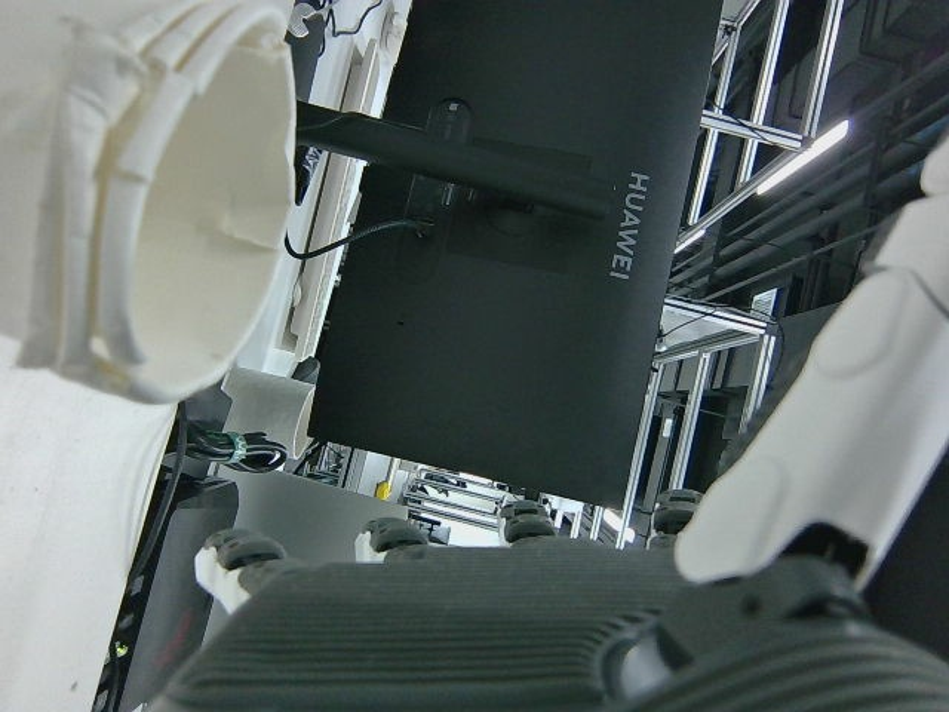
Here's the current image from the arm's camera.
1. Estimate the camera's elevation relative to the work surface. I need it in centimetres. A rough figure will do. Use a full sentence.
The lens's height over the work surface is 15 centimeters.
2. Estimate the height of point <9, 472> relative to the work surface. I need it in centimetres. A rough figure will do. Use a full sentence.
Point <9, 472> is 0 centimeters above the work surface.
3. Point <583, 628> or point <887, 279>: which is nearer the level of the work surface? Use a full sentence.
Of point <583, 628> and point <887, 279>, point <583, 628> is lower.
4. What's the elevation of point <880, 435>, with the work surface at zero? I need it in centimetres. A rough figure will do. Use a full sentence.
Point <880, 435> is 20 centimeters above the work surface.
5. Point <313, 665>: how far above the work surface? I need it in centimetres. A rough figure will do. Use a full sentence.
Point <313, 665> is 14 centimeters above the work surface.
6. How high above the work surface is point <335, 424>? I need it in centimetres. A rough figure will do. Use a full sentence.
Point <335, 424> is 9 centimeters above the work surface.
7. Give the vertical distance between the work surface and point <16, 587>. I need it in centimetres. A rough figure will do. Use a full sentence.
Relative to the work surface, the height of point <16, 587> is 0 centimeters.
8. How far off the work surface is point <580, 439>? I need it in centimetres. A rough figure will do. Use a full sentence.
Point <580, 439> is 32 centimeters above the work surface.
